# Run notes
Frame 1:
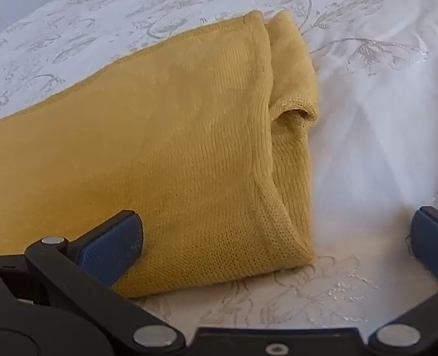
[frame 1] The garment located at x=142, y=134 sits 21.3 cm from the camera.
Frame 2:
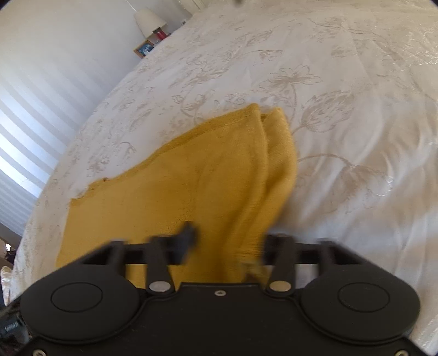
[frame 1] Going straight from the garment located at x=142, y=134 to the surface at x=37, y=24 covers 70.2 cm.
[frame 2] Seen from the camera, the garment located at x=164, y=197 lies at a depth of 19.3 cm.
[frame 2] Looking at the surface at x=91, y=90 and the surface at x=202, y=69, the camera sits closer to the surface at x=202, y=69.
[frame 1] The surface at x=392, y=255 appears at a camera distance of 11.4 cm.
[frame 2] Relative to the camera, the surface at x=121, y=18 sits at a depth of 109.4 cm.
